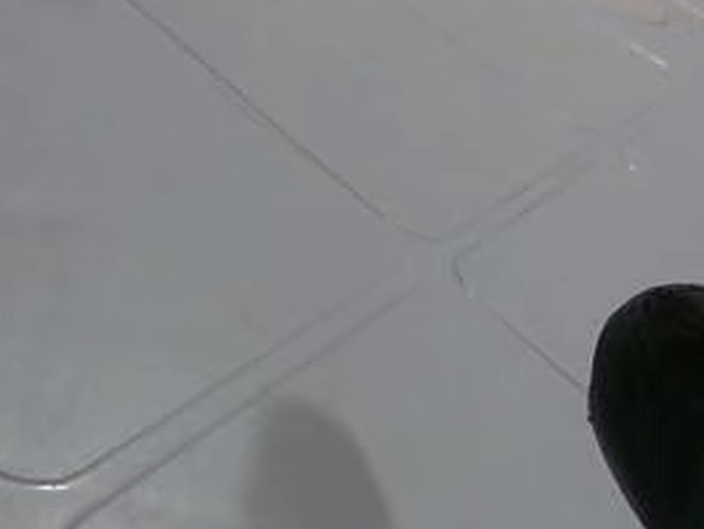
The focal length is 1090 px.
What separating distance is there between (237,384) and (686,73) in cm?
29.5

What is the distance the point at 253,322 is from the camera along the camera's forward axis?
0.569 ft

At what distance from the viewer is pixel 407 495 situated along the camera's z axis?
0.510 ft

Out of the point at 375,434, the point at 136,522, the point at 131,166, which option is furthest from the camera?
the point at 131,166

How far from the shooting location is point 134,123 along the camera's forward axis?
0.213 metres

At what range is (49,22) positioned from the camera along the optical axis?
235mm

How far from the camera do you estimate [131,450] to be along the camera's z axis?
0.456ft

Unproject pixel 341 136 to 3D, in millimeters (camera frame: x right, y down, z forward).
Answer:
(-2, -29, 246)

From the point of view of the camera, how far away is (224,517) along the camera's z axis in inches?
5.40

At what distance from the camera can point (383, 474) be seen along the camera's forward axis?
15.7 centimetres

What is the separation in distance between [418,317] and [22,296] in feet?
0.240

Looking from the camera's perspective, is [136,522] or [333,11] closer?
[136,522]

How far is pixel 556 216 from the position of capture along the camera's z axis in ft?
0.840

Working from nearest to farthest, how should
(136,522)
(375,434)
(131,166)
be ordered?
(136,522) < (375,434) < (131,166)

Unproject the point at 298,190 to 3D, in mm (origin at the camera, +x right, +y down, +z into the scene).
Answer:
(-11, -15, 217)

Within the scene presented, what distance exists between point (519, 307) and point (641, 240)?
0.207 ft

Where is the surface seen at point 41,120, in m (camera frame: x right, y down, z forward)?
(-0.058, -0.027, 0.198)

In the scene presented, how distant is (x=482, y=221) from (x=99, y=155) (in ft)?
0.283

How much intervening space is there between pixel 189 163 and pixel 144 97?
25 millimetres

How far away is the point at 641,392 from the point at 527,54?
0.266 meters

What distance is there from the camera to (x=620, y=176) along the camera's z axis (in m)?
0.293

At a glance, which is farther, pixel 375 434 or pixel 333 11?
pixel 333 11

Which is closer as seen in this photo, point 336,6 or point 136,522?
point 136,522
